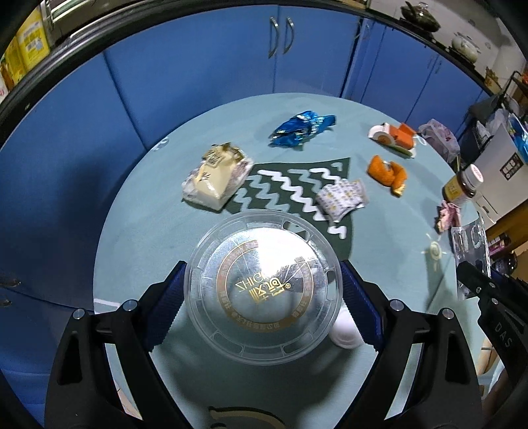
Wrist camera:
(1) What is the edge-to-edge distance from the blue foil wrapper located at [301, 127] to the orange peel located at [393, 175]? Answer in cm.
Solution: About 7.0 centimetres
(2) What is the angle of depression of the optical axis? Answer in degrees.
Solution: About 62°
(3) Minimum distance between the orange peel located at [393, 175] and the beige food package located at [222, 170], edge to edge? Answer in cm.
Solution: About 13.8 centimetres
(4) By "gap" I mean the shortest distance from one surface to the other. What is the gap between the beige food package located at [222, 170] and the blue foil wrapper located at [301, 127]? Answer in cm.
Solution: About 3.5 centimetres
